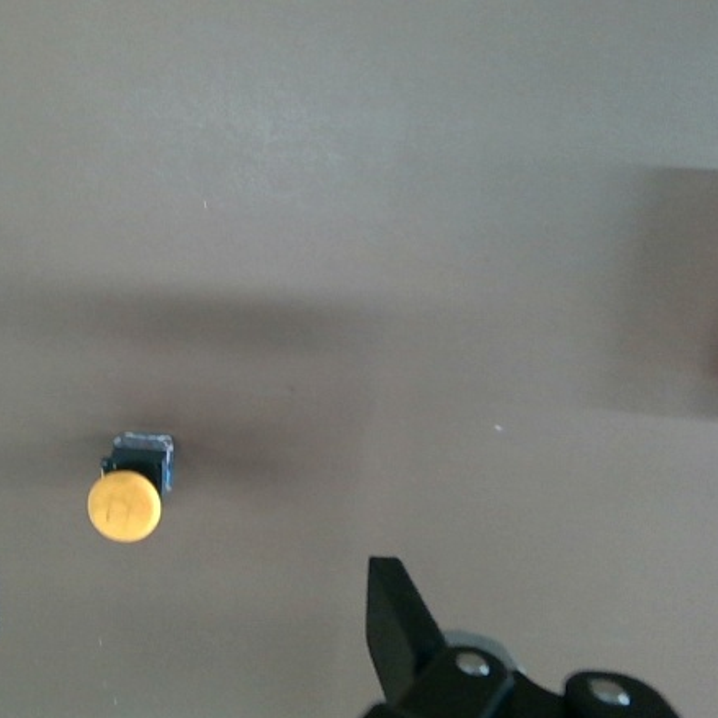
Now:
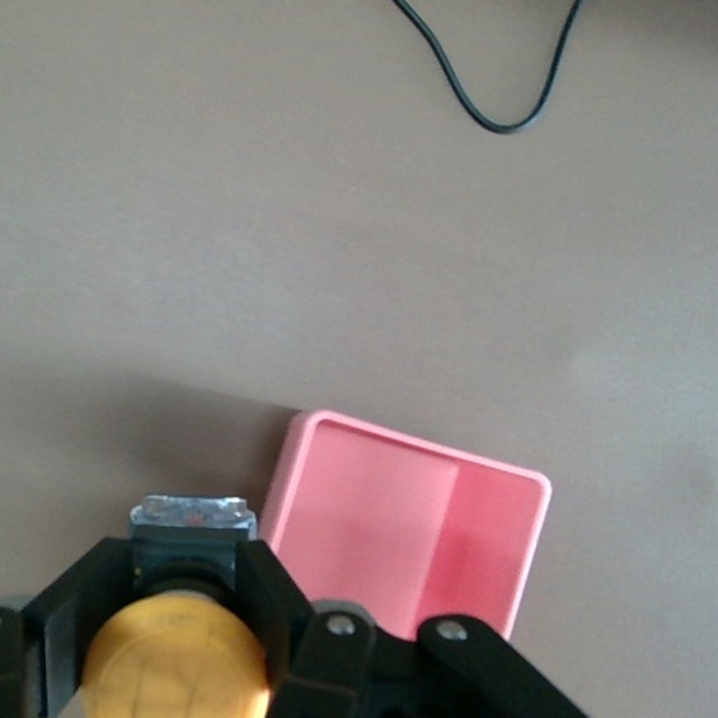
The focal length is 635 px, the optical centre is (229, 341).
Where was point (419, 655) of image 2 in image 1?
on the gripper
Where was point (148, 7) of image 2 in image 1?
out of view
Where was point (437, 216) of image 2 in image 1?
out of view
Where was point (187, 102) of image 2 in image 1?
out of view
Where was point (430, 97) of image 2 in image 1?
out of view
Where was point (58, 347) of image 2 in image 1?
[565, 151]
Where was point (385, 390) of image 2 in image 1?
out of view
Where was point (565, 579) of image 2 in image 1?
out of view
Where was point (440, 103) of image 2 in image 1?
out of view
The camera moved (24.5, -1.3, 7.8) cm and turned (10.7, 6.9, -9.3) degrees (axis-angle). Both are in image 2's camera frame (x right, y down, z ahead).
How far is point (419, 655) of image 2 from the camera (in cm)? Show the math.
Same point in image 1: it moves with the camera, so can't triangulate
Depth ≈ 10.5 cm
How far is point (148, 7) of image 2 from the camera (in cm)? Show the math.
Same point in image 1: out of view, so can't triangulate
Depth ≈ 32.0 cm
